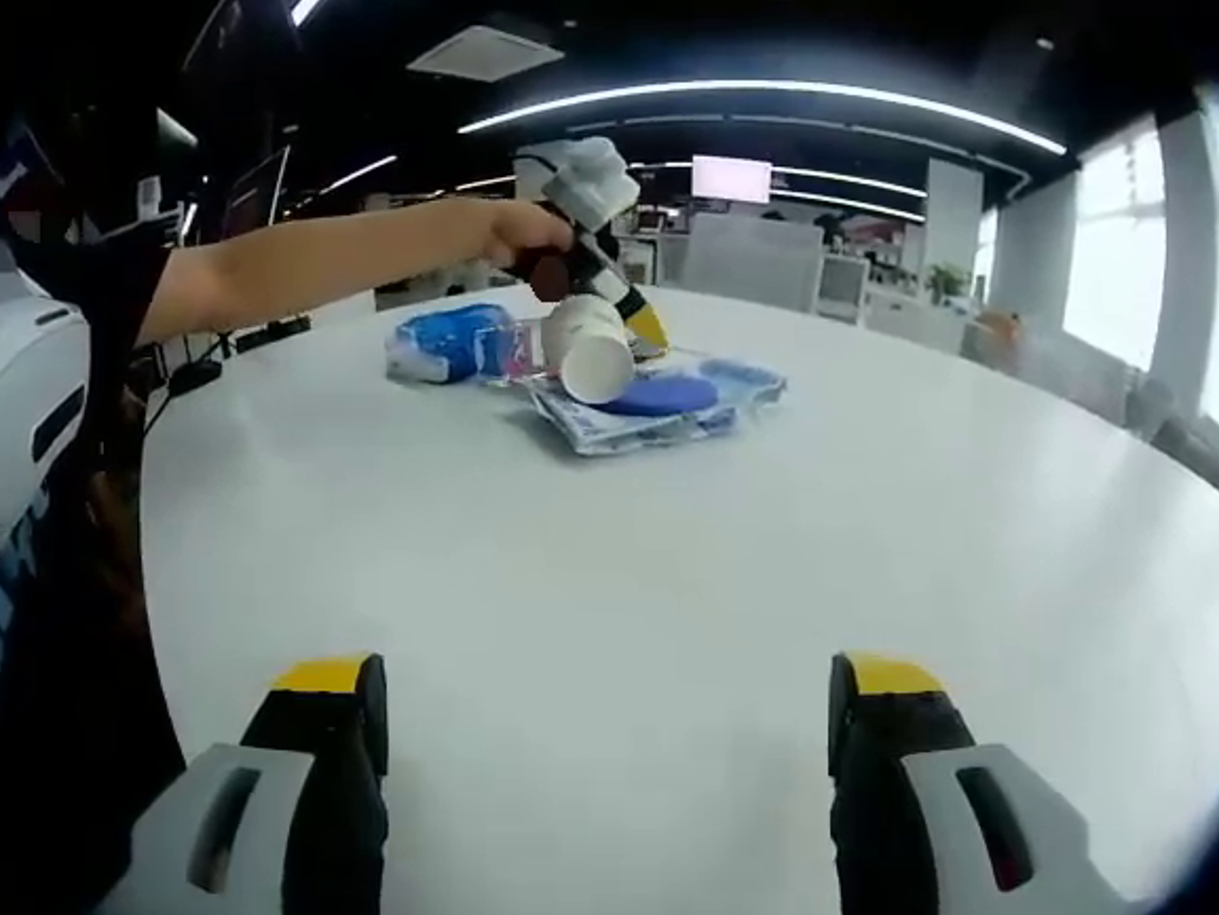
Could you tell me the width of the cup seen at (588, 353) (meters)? Approximately 0.060 meters.
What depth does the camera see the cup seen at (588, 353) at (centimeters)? Depth: 30.6 centimeters.
